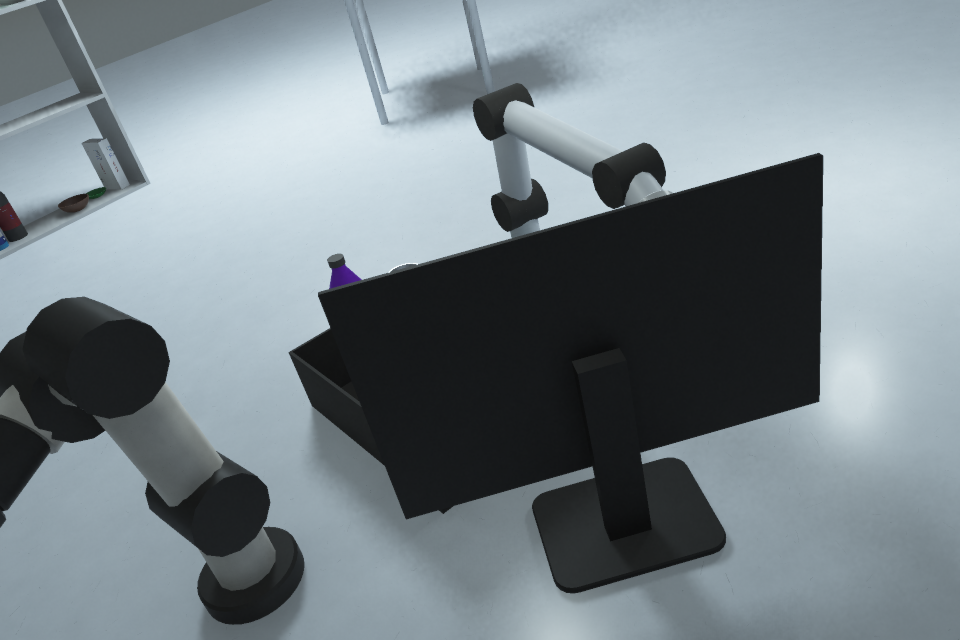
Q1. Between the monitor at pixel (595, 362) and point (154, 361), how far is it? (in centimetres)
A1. Around 47.4 centimeters

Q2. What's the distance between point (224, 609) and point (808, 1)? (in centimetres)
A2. Around 276.9 centimeters

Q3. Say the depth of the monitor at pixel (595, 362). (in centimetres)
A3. Around 85.1 centimeters

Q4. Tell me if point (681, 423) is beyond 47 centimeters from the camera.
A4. Yep

